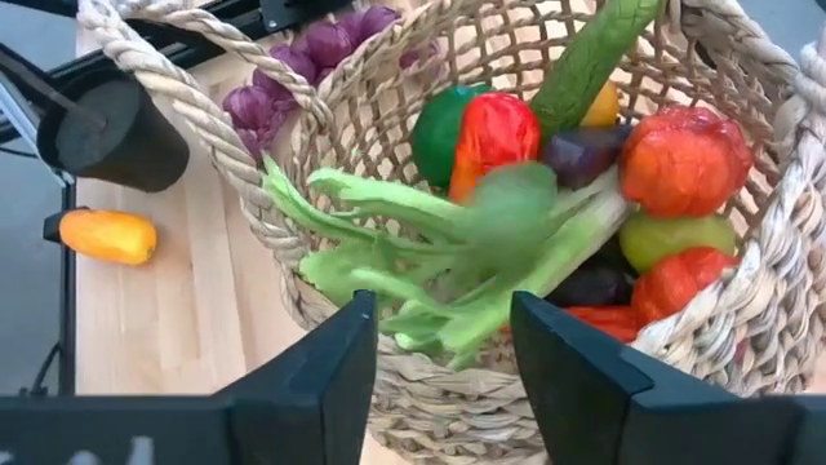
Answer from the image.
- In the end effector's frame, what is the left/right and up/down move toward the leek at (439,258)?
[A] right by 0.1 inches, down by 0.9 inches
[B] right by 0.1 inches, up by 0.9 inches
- [A] right by 0.1 inches, down by 0.9 inches
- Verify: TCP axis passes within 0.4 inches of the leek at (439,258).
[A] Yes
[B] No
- [B] No
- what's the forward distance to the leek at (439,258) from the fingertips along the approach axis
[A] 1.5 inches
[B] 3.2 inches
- [B] 3.2 inches
